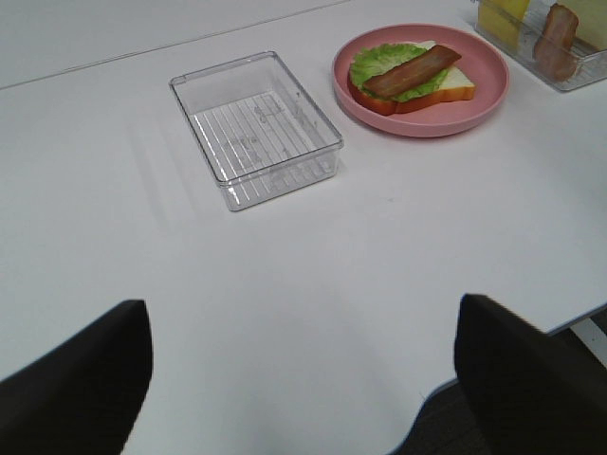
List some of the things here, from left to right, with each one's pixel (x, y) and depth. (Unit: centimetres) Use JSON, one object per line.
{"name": "clear plastic basket", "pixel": [262, 137], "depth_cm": 54.4}
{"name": "green lettuce leaf", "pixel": [367, 63], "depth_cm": 58.7}
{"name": "bacon strip", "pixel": [412, 73], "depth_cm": 55.9}
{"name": "bread slice", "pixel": [456, 85], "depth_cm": 55.4}
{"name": "pink plate", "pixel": [480, 61], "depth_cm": 59.5}
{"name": "clear plastic basket", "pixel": [518, 38], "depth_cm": 60.9}
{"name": "bacon strip", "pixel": [551, 52], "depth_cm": 56.5}

